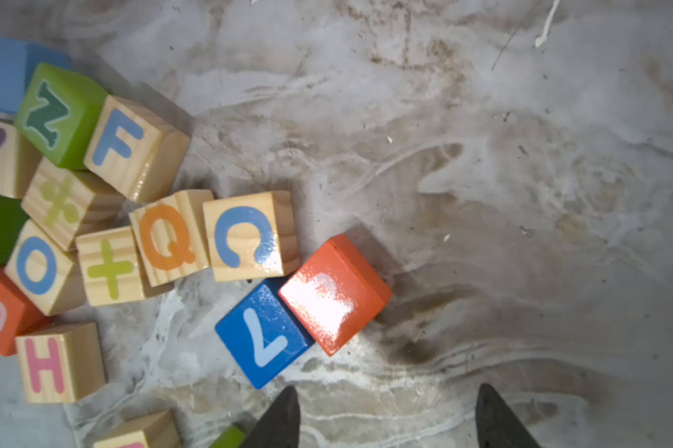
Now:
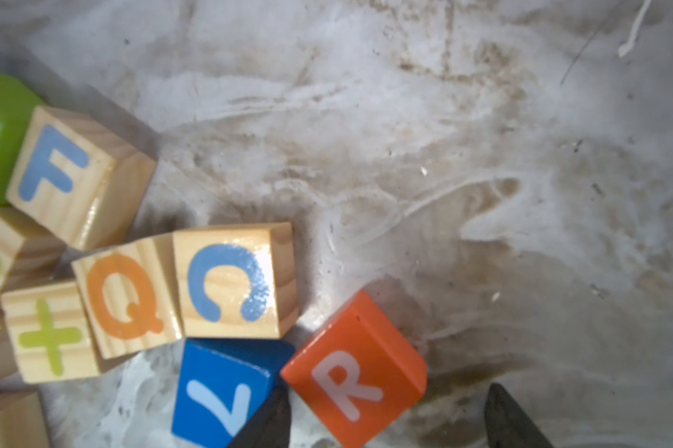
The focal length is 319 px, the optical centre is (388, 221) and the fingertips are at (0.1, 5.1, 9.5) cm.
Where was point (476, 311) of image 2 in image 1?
[432, 250]
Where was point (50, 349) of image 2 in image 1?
[110, 278]
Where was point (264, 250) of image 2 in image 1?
[270, 210]
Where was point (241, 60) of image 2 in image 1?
[254, 59]
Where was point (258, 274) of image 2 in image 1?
[266, 229]
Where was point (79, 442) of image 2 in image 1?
[126, 363]
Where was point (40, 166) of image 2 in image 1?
[108, 139]
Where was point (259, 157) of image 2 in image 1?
[266, 132]
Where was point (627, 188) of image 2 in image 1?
[545, 149]
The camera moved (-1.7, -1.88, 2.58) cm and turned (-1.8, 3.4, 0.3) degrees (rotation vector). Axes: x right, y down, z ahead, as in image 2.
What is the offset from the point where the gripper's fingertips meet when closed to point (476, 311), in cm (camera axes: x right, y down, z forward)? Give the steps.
Match in image 1: (432, 250)
Lens distortion: small
With the camera's turn undone = (432, 250) rotated by (1.8, -3.4, -0.3) degrees = (413, 240)
Shift in y = 240 − 311 = -71 px
Pixels from centre = 240 − 221 = 19 px
Depth = (focal length × move down − pixels from centre × move ahead) ÷ shift = (319 × (-1.88) − 19 × 2.58) ÷ (-71) = (-599.72 − 49.02) ÷ (-71) = -648.74 ÷ (-71) = 9.1 cm
Right of the camera ≈ 2.6 cm
Down from the camera ≈ 2.4 cm
From the fingertips = (right, down, depth) − fingertips = (2.6, 2.4, 9.1) − (0.1, 5.1, 9.5) = (2.5, -2.7, -0.4) cm
Between the fingers? no
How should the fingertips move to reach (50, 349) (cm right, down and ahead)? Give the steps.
Match in image 1: (110, 278)
Lens distortion: small
With the camera's turn undone = (110, 278) rotated by (1.8, -3.4, -0.3) degrees = (77, 272)
Shift in y = 272 − 349 = -77 px
Pixels from centre = 272 − 221 = 51 px
Depth = (focal length × move down − pixels from centre × move ahead) ÷ shift = (319 × (-1.88) − 51 × 2.58) ÷ (-77) = (-599.72 − 131.58) ÷ (-77) = -731.3 ÷ (-77) = 9.5 cm
Right of the camera ≈ -10.1 cm
Down from the camera ≈ 3.6 cm
From the fingertips = (right, down, depth) − fingertips = (-10.1, 3.6, 9.5) − (0.1, 5.1, 9.5) = (-10.2, -1.5, 0.0) cm
Between the fingers? no
